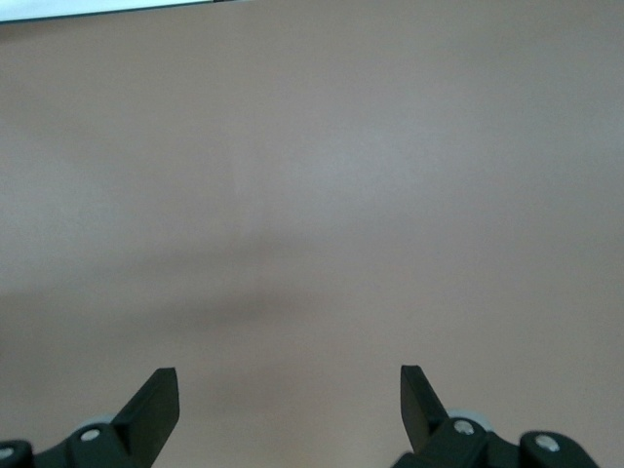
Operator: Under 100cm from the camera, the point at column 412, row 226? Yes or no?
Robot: yes
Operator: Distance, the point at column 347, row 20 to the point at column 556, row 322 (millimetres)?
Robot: 614mm
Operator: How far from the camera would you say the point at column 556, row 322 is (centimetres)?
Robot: 64.4cm
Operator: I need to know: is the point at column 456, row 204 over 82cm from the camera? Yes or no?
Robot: no
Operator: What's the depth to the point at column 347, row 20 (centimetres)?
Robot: 59.7cm
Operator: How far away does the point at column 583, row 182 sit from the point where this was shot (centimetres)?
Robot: 62.5cm
